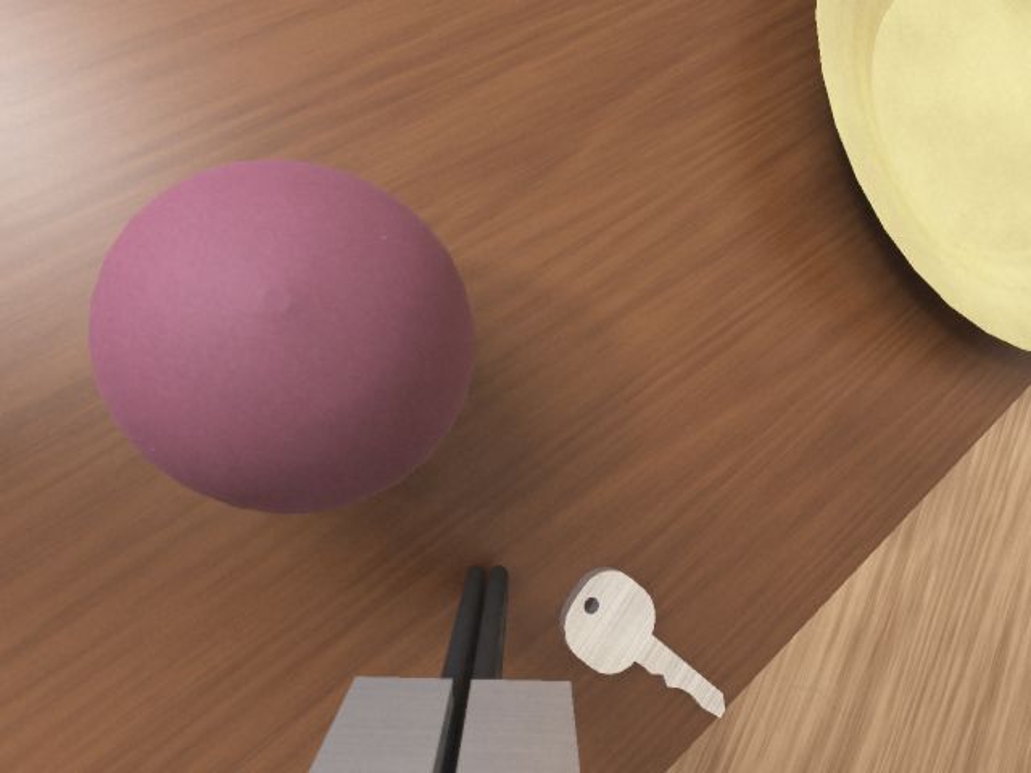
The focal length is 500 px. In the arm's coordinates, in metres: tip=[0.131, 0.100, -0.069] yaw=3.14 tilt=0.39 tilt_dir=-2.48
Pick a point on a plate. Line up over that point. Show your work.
Plate: at (943, 140)
Going straight down, the gripper lands at: (485, 580)
Error right in the image: about 0.157 m
Error up in the image: about 0.134 m
Image right, in the arm's axes = (cos(yaw), sin(yaw)) = (cos(3.14), sin(3.14)) = (-1.000, 0.002)
Image up, in the arm's axes = (-sin(yaw), cos(yaw)) = (-0.002, -1.000)
Move = error right * image right + error up * image up = 0.157 * (-1.000, 0.002) + 0.134 * (-0.002, -1.000) = (-0.157, -0.134) m
New position = tip + move = (0.131, 0.100) + (-0.157, -0.134) = (-0.026, -0.034) m
Distance to move = sqrt((-0.157)^2 + (-0.134)^2) = 0.206 m
Lined up before the move (within 0.02 m)? 0.206 >= 0.02, so no
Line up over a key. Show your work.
Key: at (627, 635)
Going straight down, the gripper lands at: (485, 580)
Error right in the image: about 0.035 m
Error up in the image: about -0.015 m
Image right, in the arm's axes = (cos(yaw), sin(yaw)) = (cos(3.14), sin(3.14)) = (-1.000, 0.002)
Image up, in the arm's axes = (-sin(yaw), cos(yaw)) = (-0.002, -1.000)
Move = error right * image right + error up * image up = 0.035 * (-1.000, 0.002) + (-0.015) * (-0.002, -1.000) = (-0.035, 0.015) m
New position = tip + move = (0.131, 0.100) + (-0.035, 0.015) = (0.096, 0.115) m
Distance to move = sqrt((-0.035)^2 + 0.015^2) = 0.038 m
Lined up before the move (within 0.02 m)? 0.038 >= 0.02, so no
